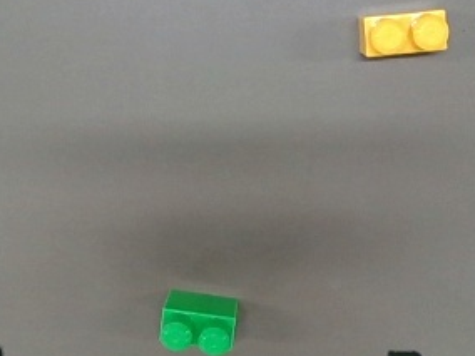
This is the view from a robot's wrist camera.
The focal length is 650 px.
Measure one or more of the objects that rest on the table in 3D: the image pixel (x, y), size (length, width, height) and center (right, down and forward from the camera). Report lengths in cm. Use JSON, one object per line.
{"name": "yellow toy brick", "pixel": [403, 32], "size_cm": [6.3, 3.0, 5.2], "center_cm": [12.6, -11.3, 49.6]}

